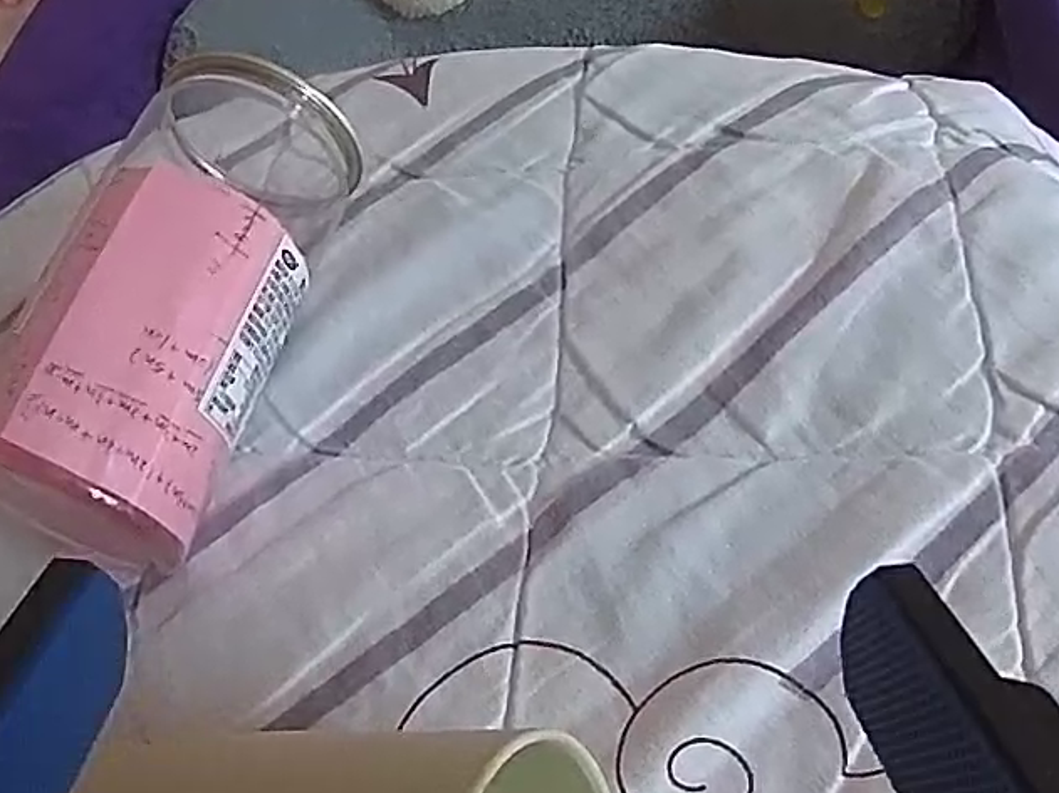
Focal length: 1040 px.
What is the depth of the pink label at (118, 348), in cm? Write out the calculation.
Physical size ≈ 6.0 cm
Endpoints: (34, 303), (243, 415)
Size in the image = √((243 - 34)² + (415 - 303)²) = 237 px
Depth = focal length × physical size / size in the image = 1040 × 6.0 / 237 = 26.3 cm
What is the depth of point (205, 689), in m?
0.238
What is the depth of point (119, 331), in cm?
24.0
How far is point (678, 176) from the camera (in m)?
0.289
